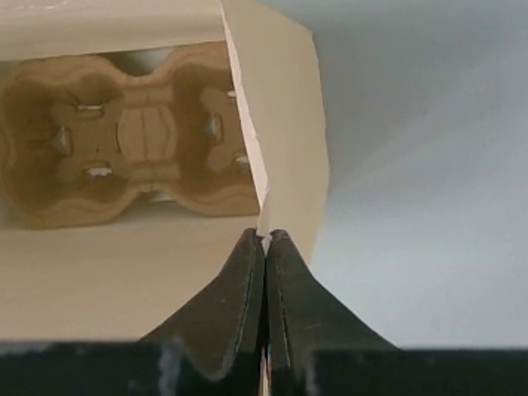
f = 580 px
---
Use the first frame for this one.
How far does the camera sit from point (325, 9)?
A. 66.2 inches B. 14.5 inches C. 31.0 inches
B
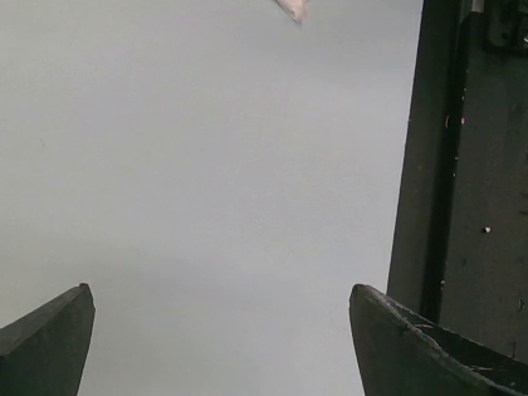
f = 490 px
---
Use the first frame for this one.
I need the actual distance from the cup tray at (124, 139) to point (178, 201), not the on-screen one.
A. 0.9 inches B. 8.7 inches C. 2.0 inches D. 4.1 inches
C
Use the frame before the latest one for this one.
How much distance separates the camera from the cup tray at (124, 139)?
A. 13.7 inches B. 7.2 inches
A
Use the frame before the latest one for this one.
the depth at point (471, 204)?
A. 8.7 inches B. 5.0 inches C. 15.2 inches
C
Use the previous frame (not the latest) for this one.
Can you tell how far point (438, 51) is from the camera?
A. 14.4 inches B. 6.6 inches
A
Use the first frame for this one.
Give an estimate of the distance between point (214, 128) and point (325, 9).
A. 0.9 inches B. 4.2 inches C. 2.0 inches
B
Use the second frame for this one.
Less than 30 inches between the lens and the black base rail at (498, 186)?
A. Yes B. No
A
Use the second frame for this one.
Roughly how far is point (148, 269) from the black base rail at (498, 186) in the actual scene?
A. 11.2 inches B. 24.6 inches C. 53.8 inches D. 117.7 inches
A
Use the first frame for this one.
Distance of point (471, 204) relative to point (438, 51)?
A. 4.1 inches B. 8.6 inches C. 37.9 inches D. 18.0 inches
A
